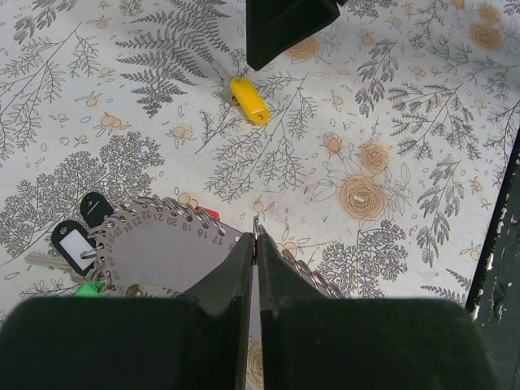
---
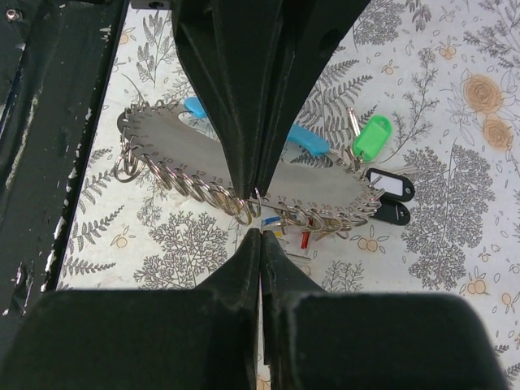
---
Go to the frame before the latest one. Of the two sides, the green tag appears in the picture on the left.
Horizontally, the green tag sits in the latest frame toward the right.
